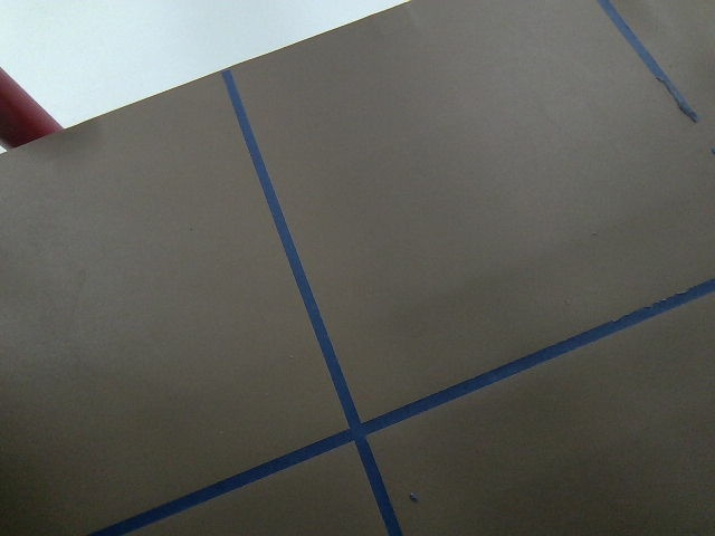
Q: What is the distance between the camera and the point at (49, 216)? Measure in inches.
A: I'd estimate 20.4 inches.
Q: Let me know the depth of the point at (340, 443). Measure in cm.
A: It's 42.2 centimetres away.
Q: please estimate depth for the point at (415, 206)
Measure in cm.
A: About 48.8 centimetres from the camera.
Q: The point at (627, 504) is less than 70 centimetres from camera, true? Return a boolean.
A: True
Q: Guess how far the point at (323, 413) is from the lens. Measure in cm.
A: That's 43.1 centimetres.
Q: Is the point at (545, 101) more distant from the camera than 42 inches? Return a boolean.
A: False
